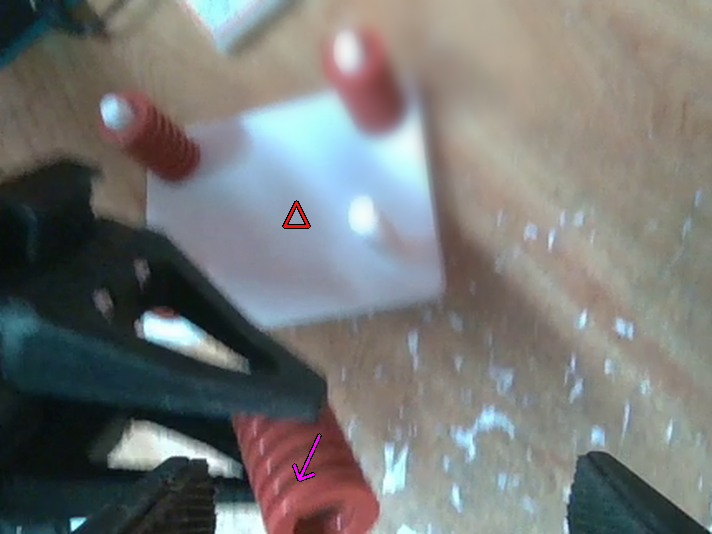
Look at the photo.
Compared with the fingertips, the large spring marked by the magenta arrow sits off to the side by 23 millimeters to the left.
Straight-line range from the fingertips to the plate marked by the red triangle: 250 millimeters.
